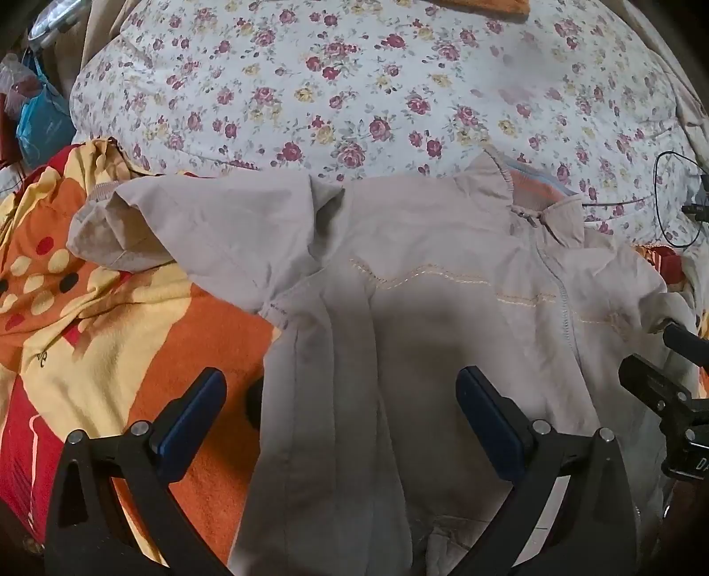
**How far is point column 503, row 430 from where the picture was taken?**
Approximately 64 mm.

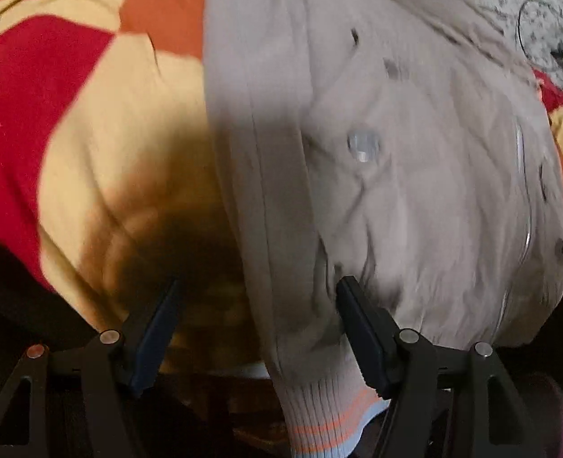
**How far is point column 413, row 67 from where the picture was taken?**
Approximately 153 mm.

